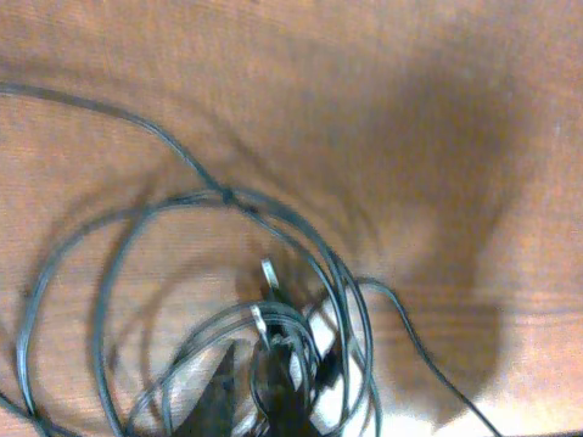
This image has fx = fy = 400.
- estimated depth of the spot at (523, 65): 11.0 inches.
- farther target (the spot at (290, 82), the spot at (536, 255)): The spot at (536, 255).
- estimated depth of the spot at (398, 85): 9.0 inches.
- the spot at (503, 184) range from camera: 11.1 inches.
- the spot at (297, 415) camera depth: 2.4 inches.
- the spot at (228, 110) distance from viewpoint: 7.2 inches.
